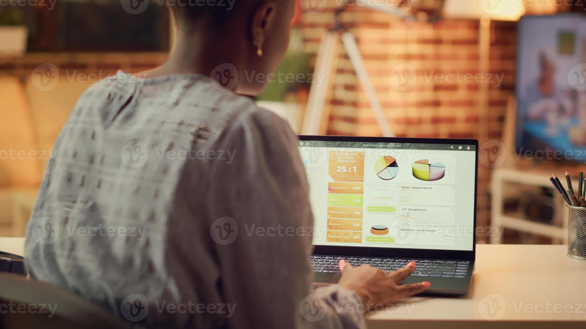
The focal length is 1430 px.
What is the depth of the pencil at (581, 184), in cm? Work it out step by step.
Edge pixels: (581, 171), (581, 196)
Physical span across the line of sight ≈ 5.0 cm
Apparent span = 196 - 171 = 25 px
Distance from the camera = focal length × physical span / apparent span = 1430 × 5.0 / 25 = 286.0 cm
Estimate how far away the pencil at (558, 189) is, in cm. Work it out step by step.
Edge pixels: (551, 177), (569, 203)
Physical span across the line of sight ≈ 6.4 cm
Apparent span = √((569 - 551)² + (203 - 177)²) = 32 px
Distance from the camera = focal length × physical span / apparent span = 1430 × 6.4 / 32 = 286.0 cm
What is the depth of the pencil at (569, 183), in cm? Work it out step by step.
Edge pixels: (566, 171), (571, 195)
Physical span across the line of sight ≈ 4.9 cm
Apparent span = √((571 - 566)² + (195 - 171)²) = 25 px
Distance from the camera = focal length × physical span / apparent span = 1430 × 4.9 / 25 = 280.3 cm
